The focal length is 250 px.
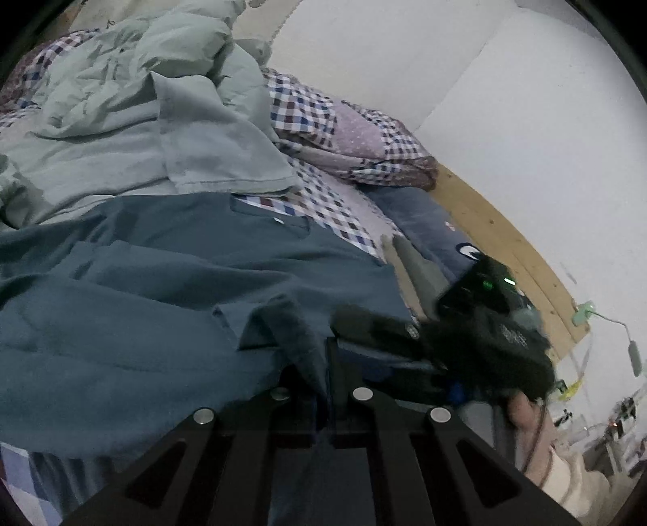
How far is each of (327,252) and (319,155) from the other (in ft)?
1.76

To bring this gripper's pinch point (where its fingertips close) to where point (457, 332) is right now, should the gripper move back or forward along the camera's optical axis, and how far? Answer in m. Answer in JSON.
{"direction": "back", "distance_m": 0.029}

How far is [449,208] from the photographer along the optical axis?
1101 millimetres

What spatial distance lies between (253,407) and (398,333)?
0.08 meters

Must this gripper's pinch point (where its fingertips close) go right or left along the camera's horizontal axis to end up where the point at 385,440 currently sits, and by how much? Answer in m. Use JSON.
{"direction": "right", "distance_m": 0.017}

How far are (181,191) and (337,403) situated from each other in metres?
0.34

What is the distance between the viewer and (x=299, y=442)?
0.06m

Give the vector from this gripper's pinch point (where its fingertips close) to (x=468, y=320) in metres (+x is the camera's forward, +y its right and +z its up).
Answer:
(-0.031, 0.070, 0.016)

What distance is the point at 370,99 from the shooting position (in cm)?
109.6

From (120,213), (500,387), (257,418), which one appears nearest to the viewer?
(257,418)

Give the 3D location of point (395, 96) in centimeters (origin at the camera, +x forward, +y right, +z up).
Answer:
(111.4, 44.9, 107.6)

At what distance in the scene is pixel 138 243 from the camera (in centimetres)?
19.7

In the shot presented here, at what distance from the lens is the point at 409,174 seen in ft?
3.31

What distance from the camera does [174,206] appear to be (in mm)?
261

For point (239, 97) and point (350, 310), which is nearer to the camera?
point (350, 310)

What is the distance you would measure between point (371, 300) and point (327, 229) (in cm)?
17.0

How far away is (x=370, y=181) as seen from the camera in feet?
3.24

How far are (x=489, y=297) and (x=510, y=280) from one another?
0.03 metres

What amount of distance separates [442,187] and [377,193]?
16.14 inches

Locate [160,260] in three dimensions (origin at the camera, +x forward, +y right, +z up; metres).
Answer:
(0.168, -0.125, 0.015)

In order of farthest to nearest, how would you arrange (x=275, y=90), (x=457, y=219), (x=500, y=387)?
(x=457, y=219)
(x=275, y=90)
(x=500, y=387)

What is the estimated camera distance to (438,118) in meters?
1.21

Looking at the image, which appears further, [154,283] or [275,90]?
[275,90]

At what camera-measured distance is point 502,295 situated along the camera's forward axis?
144 mm

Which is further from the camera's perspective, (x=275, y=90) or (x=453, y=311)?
(x=275, y=90)

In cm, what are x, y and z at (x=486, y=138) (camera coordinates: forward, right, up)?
(97.3, 92.8, 78.2)

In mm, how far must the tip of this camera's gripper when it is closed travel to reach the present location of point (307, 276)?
185
